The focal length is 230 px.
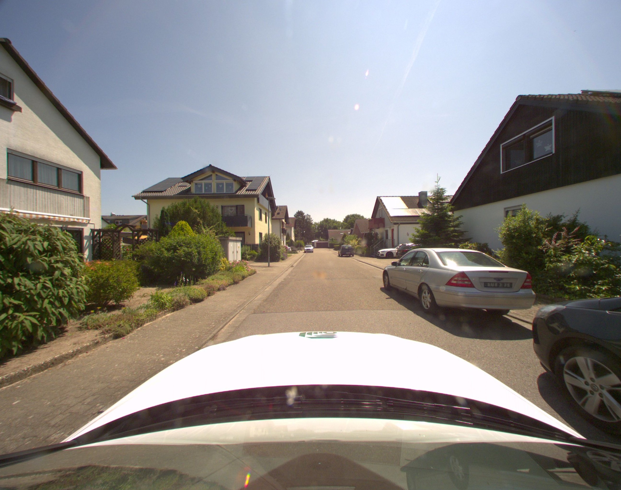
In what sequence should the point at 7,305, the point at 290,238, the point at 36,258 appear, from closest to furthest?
the point at 7,305 → the point at 36,258 → the point at 290,238

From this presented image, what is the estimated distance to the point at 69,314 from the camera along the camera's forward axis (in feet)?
11.4

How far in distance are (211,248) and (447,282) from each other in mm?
8296

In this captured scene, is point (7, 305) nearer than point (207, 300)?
Yes

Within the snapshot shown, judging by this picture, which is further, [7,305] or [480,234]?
[480,234]

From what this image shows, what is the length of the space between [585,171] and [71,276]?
13.1 m

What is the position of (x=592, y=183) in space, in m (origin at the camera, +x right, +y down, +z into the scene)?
(8.59, -1.84, 7.20)

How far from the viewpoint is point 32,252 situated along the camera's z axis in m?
3.13

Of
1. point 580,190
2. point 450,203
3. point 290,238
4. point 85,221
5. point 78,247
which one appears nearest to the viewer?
point 78,247

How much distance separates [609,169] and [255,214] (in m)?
23.2

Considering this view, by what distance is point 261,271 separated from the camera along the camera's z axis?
44.0 feet

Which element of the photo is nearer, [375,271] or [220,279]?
[220,279]

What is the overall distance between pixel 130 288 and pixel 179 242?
3516mm

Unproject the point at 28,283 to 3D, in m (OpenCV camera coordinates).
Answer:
(-3.83, 0.52, 3.10)

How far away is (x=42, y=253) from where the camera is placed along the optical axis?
3.25 metres

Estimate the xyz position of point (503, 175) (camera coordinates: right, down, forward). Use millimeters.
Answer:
(8455, -3009, 10409)

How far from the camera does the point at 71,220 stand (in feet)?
33.7

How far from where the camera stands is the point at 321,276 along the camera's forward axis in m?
10.9

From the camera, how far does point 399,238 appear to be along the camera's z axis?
24700 mm

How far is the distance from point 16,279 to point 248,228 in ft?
71.1

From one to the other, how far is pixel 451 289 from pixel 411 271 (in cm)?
158

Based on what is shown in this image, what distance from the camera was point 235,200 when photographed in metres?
24.3

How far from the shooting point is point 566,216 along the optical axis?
25.8ft
